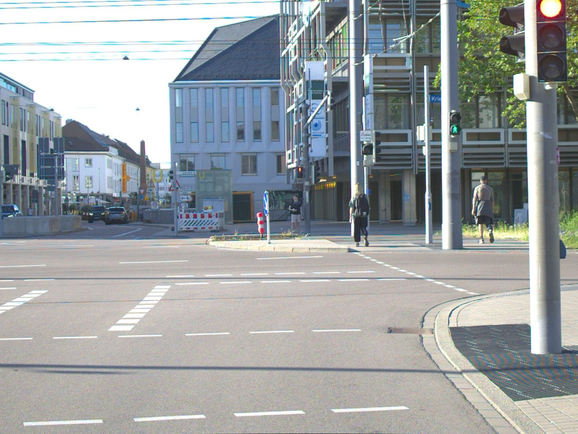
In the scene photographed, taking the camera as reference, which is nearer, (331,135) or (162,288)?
(162,288)

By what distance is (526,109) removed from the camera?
2875 inches

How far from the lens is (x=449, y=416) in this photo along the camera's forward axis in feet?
27.8

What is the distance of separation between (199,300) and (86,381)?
7758mm

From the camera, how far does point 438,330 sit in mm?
13806

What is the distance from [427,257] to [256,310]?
37.3 ft

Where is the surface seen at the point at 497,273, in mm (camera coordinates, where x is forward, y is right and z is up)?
(22850, 3852, -1037)

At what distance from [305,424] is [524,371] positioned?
3030 millimetres

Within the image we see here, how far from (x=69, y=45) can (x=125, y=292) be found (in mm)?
16078

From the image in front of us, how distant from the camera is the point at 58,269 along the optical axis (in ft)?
80.1

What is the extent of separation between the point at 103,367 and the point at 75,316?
4587mm

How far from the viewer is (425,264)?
2468 cm

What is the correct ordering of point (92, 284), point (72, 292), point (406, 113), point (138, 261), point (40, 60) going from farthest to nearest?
point (406, 113), point (40, 60), point (138, 261), point (92, 284), point (72, 292)

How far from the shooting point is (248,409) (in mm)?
8708

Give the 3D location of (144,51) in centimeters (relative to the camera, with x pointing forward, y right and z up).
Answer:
(3693, -431, 489)

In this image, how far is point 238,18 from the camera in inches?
1463

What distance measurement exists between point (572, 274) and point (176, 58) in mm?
17782

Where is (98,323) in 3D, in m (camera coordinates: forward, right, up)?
(14.48, -2.22, -1.23)

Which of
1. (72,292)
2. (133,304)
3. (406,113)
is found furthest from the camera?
(406,113)

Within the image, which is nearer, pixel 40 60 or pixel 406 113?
pixel 40 60

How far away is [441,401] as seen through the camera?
910cm

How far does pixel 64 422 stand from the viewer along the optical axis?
834 cm

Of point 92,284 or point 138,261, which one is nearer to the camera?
point 92,284
